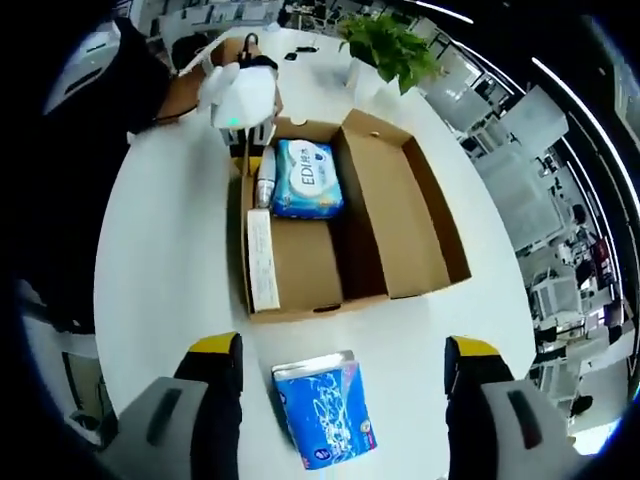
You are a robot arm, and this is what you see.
The real-world width of the wipes pack at column 307, row 192 is close to 9.1 cm.
The wipes pack at column 307, row 192 lies at roughly 28.0 cm from the camera.
